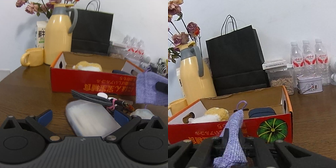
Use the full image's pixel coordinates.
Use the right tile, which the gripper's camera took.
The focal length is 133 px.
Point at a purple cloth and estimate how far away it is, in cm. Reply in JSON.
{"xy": [234, 131], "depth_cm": 11.4}
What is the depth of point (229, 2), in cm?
58.8
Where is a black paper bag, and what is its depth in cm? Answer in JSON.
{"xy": [235, 62], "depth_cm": 58.5}
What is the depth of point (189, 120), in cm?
33.7
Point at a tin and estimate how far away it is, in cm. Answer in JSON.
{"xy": [310, 84], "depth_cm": 47.1}
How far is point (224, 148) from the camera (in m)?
0.093
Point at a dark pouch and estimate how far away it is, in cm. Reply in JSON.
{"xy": [261, 111], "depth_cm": 34.4}
